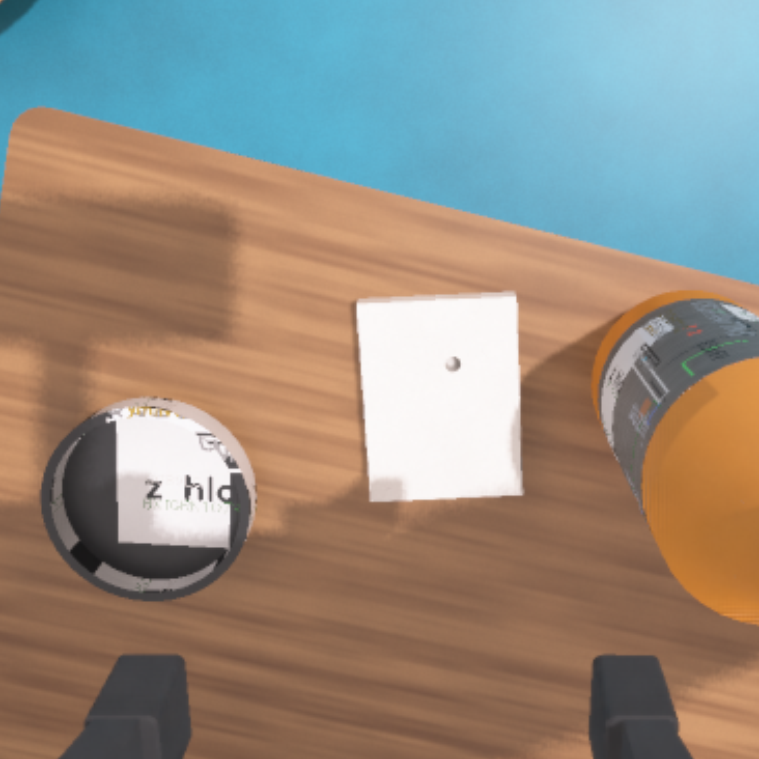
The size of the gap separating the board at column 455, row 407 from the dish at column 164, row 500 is 0.037 metres.
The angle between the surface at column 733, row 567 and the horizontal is 60 degrees.
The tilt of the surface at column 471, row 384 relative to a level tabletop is 0 degrees.
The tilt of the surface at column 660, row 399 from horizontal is 90 degrees.
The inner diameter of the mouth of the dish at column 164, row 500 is 0.059 metres.
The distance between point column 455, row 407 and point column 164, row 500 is 0.100 metres.
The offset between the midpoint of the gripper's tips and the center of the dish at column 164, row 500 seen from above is 0.092 metres.
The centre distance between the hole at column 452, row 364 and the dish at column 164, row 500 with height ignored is 0.107 metres.
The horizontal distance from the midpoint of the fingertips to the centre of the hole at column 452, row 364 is 0.018 metres.
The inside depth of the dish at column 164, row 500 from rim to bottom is 0.009 metres.
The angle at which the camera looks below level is 74 degrees.
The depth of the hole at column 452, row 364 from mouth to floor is 0.007 metres.
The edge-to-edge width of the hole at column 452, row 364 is 0.005 metres.
